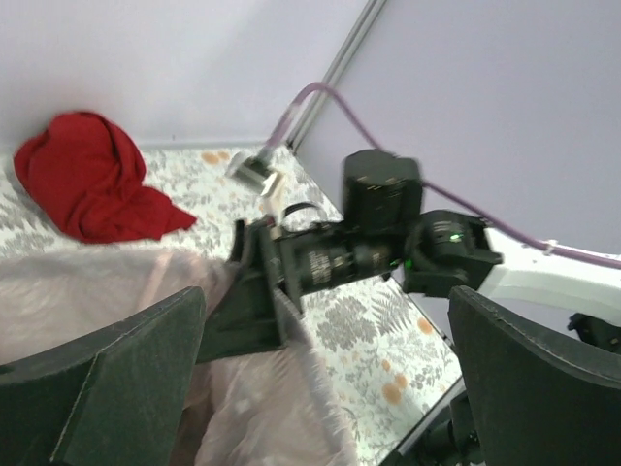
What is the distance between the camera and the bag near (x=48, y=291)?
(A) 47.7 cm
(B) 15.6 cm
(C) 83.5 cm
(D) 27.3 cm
D
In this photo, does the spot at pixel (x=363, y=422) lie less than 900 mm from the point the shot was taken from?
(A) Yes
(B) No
A
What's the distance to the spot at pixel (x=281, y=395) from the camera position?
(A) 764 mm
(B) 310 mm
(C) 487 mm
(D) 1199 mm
B
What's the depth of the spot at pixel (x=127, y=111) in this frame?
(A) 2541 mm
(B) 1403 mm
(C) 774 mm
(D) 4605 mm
C
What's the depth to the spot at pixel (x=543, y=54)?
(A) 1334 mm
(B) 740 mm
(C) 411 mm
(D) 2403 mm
B
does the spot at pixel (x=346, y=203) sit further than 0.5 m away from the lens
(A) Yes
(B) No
B
